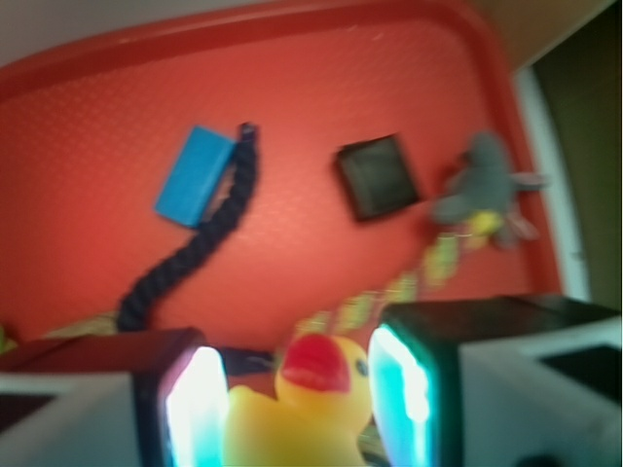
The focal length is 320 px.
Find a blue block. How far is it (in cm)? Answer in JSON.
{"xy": [195, 174], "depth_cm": 21.6}
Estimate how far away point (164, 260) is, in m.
0.217
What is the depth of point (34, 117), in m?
0.221
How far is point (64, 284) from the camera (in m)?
0.216
